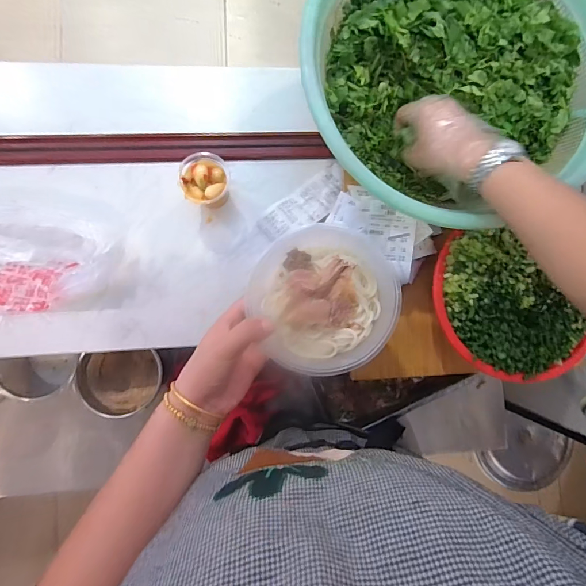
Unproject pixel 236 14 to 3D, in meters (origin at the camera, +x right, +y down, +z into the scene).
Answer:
(-0.198, -0.991, 1.344)

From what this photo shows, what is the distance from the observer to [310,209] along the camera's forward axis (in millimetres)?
527

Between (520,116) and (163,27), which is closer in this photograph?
(520,116)

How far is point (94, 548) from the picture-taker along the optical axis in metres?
0.35

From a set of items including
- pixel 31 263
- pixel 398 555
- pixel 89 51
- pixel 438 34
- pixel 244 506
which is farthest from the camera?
pixel 89 51

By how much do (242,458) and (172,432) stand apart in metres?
0.07

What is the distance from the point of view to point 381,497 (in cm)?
26.5

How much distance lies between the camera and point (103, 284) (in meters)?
0.50

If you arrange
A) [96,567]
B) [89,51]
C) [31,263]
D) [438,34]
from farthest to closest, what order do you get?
[89,51] → [31,263] → [438,34] → [96,567]

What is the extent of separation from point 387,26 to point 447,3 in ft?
0.23

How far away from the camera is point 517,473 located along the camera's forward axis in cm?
106.5

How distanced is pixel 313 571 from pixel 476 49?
1.715 feet

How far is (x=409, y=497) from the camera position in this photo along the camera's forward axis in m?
0.26

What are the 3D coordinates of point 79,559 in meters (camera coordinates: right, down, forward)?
(-0.169, 0.213, 0.344)

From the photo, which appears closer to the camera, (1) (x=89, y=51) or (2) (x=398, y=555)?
(2) (x=398, y=555)

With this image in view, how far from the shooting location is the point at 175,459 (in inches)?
14.53

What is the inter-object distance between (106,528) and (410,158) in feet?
1.52

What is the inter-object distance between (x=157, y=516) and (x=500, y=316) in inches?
15.66

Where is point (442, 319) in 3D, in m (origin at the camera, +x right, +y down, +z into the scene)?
(0.175, 0.030, 0.441)

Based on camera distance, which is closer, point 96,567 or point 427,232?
point 96,567

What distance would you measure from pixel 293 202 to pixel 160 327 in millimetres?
244

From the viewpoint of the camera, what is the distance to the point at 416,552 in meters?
0.23

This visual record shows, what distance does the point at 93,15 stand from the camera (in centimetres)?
131.7
